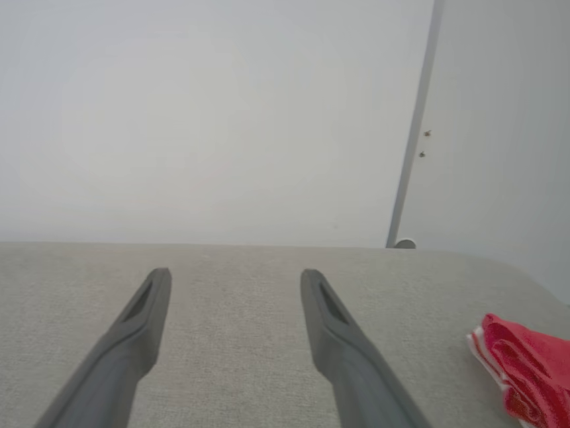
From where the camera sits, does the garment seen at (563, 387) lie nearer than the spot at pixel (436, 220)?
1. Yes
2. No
1. Yes
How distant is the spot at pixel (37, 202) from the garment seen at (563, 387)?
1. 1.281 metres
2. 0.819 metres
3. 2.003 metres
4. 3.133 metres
2. 0.819 metres
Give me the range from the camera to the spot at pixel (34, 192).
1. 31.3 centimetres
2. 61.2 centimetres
2. 61.2 centimetres
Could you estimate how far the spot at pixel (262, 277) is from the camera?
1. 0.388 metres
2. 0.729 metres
1. 0.388 metres
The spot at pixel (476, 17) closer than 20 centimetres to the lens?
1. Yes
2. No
2. No
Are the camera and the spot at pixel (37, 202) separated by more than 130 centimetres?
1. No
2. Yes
1. No
